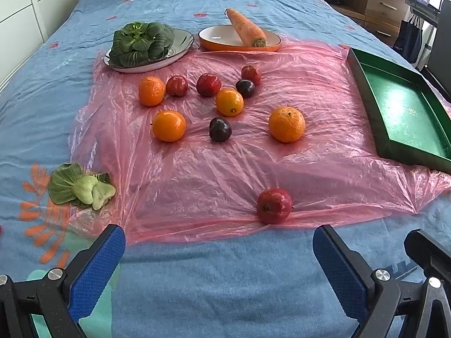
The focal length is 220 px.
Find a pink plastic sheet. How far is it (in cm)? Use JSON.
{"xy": [190, 189], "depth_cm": 21.9}
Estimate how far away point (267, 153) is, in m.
0.239
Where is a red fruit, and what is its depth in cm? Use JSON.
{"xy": [275, 202], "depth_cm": 19.2}
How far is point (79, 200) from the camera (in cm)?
21.9
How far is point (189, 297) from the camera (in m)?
0.157
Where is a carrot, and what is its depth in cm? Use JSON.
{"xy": [252, 36], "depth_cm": 38.4}
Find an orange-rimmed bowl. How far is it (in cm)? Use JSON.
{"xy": [222, 36], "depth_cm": 45.1}
